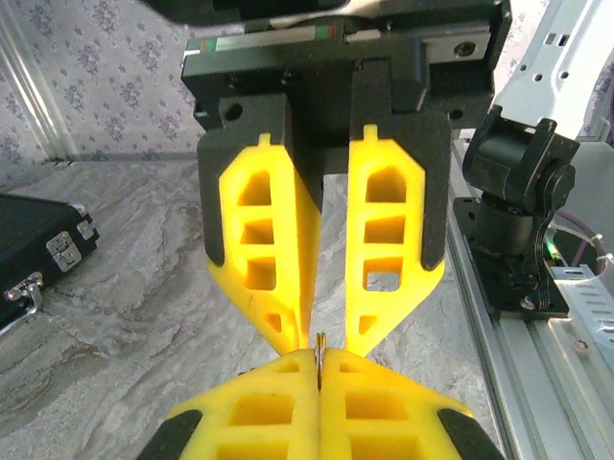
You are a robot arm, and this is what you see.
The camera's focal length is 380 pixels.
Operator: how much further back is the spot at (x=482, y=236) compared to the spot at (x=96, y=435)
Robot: 0.109m
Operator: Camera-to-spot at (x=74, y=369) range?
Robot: 0.330m
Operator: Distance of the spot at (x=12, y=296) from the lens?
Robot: 0.362m
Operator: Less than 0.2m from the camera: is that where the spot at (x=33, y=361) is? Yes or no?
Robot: No
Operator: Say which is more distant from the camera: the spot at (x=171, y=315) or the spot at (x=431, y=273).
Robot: The spot at (x=171, y=315)
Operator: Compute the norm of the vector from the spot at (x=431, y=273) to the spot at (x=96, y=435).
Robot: 0.303m
